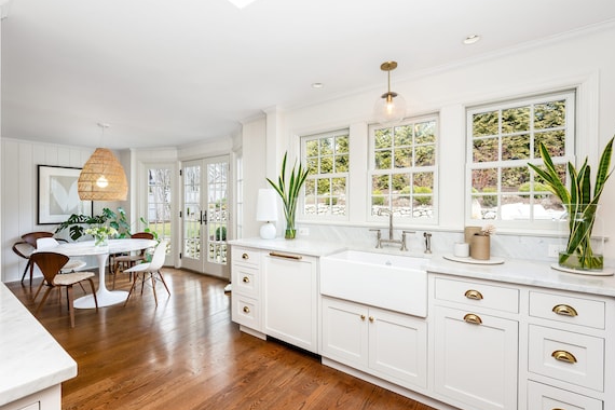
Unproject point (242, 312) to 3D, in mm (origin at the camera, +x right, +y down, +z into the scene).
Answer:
(-660, 1074, 2949)

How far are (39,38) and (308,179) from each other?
2.47 meters

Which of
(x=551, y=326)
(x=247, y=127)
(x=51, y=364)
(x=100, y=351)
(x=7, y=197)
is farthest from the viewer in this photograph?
(x=7, y=197)

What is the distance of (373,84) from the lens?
277 centimetres

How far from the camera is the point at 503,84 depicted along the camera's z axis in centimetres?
224

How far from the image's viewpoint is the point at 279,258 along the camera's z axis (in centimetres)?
265

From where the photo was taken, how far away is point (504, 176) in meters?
2.35

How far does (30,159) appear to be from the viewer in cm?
486

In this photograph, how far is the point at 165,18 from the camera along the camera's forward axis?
173 cm

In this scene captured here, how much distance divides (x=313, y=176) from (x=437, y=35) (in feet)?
5.69

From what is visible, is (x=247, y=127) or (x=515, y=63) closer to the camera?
(x=515, y=63)

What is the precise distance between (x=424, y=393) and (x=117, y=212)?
6277mm

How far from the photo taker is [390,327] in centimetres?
209

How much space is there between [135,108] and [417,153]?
3.15 m

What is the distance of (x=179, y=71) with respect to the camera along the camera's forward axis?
8.05ft

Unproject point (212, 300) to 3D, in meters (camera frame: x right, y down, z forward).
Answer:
(-1.26, 1.25, 3.84)

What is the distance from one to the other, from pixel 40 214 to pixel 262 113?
4534mm

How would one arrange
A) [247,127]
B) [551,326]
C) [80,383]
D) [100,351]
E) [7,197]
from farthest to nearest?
[7,197] → [247,127] → [100,351] → [80,383] → [551,326]

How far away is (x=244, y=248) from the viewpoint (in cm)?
292

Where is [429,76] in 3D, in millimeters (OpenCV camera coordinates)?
(1025, -1087, 2523)

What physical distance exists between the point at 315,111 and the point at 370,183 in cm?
100

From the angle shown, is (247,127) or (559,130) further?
(247,127)

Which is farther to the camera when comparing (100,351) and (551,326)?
(100,351)
